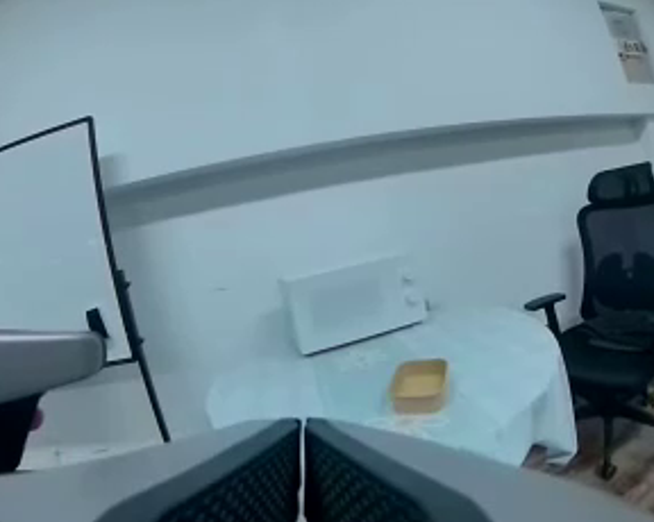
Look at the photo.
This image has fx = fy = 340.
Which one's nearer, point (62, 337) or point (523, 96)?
point (62, 337)
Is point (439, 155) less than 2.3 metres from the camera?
yes
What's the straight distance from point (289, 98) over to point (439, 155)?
0.74 metres
